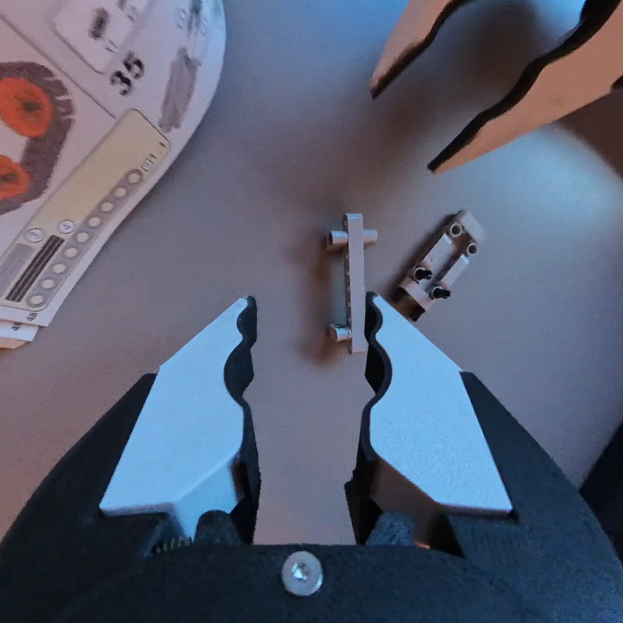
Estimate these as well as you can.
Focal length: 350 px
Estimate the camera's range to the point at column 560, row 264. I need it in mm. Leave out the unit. 228
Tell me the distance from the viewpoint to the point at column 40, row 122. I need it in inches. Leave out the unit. 4.3
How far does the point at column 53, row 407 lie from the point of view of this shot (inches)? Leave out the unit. 6.3
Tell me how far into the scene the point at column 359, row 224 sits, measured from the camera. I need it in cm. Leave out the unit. 17.3
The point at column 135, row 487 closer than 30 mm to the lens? No.
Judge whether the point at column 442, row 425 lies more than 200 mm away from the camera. No.
